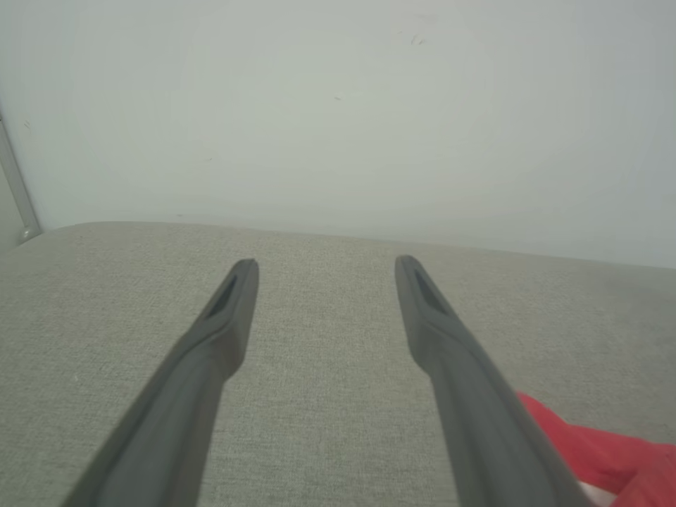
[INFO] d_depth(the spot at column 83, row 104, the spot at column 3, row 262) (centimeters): 17.4
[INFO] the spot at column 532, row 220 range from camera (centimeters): 63.7
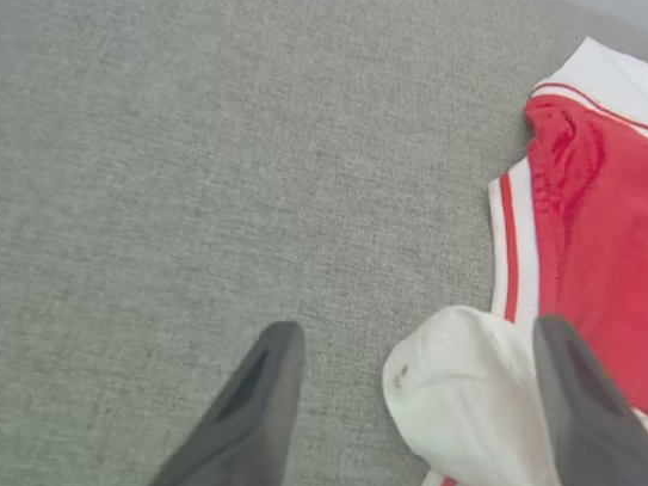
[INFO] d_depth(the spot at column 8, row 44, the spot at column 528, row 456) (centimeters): 9.3
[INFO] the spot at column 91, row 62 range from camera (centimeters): 22.6
